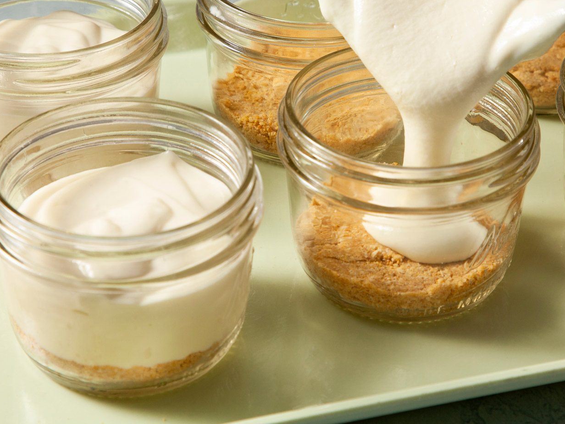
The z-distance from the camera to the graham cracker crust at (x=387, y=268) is 39 centimetres.
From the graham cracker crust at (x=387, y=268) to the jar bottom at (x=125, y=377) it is 8 centimetres.
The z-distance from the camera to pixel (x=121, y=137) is 40 centimetres.
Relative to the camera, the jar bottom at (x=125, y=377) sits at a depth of 36 centimetres.
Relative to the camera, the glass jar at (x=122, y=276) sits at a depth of 35 centimetres.
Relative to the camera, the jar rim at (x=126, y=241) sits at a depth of 34 centimetres.
